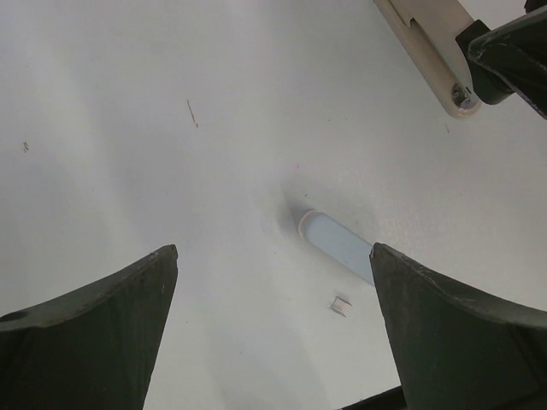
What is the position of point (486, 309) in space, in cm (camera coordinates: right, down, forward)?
(5.0, 2.4, 7.8)

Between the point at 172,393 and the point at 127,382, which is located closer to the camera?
the point at 127,382

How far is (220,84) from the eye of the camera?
0.291 meters

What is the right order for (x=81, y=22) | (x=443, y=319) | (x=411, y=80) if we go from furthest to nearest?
(x=411, y=80) → (x=81, y=22) → (x=443, y=319)

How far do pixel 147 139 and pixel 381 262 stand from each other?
228mm

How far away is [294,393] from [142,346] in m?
0.257

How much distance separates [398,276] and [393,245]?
0.714 feet

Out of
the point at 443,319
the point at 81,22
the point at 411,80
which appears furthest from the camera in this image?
the point at 411,80

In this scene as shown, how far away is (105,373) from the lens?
0.087 m

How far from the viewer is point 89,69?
0.275 metres

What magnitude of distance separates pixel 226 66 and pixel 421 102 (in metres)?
0.187

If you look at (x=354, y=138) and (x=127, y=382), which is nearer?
(x=127, y=382)

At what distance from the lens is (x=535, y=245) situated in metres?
0.348

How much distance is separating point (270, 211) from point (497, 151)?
237 mm

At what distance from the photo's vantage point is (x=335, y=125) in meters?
0.307

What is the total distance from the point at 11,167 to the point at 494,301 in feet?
1.102

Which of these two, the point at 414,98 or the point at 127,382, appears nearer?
the point at 127,382

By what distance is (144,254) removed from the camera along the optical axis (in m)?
0.291

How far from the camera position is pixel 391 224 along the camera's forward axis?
0.322 m

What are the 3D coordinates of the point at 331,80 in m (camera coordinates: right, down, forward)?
(0.050, -0.116, 0.304)

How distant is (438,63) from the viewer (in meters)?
0.297

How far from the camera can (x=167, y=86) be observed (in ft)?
0.934

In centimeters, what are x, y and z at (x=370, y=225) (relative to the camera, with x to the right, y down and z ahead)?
(9.0, 1.7, 31.9)
